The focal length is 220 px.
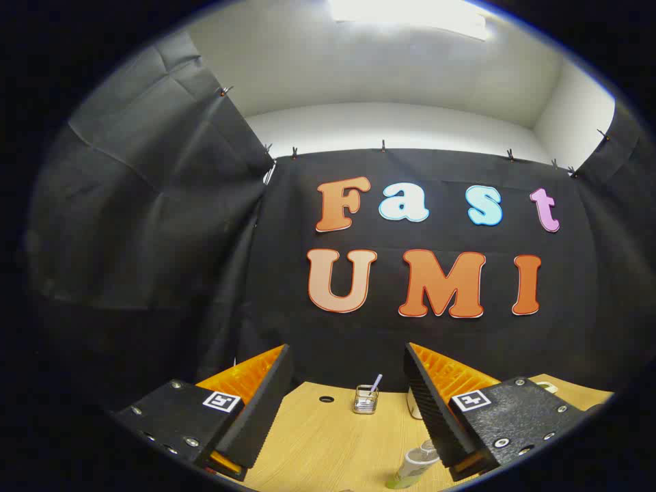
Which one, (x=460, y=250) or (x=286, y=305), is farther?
(x=286, y=305)

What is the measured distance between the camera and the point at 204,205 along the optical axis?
739mm

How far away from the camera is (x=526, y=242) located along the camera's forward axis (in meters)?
0.686

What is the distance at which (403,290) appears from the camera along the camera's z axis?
2.537ft

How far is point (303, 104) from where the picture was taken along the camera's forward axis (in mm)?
1997

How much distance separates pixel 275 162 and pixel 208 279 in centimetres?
90.9

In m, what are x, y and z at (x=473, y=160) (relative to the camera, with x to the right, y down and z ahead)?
(0.758, -0.536, 0.925)

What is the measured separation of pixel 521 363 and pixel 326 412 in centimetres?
79.4

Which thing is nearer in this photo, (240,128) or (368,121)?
(240,128)

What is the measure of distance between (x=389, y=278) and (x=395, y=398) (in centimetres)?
53.0

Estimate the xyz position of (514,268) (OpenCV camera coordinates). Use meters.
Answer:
(0.746, 0.095, 0.670)

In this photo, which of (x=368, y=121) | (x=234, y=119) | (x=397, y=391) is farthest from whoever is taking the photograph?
(x=368, y=121)

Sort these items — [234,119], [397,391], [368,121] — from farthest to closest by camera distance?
[368,121], [234,119], [397,391]

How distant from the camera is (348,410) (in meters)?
0.519

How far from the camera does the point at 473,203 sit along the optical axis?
0.830m

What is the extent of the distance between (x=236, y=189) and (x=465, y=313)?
3.668 feet

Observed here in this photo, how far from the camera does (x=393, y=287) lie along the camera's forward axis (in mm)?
790

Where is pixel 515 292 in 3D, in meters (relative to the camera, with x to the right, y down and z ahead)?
(0.734, 0.203, 0.636)

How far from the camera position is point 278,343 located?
0.851m

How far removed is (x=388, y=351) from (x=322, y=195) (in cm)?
84.5

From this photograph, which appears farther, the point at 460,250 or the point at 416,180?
the point at 416,180

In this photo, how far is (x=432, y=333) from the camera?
687 mm

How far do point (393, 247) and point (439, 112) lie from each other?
1923mm
